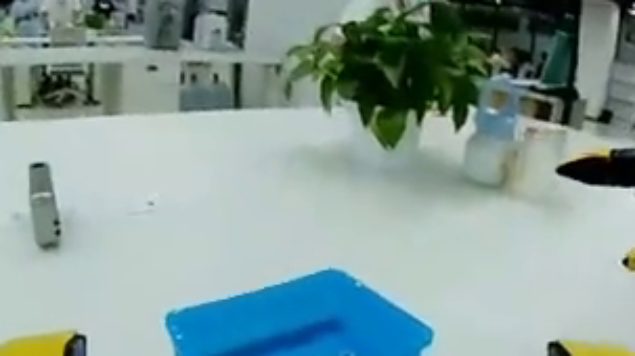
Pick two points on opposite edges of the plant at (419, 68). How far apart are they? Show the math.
Physical span: about 31.7 cm
Endpoints: (321, 96), (483, 51)
Span in the image = sqrt((483 - 321)^2 + (96 - 51)^2) = 168 px
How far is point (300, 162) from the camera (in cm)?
84.5
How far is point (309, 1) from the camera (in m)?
3.103
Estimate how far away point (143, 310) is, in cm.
35.8
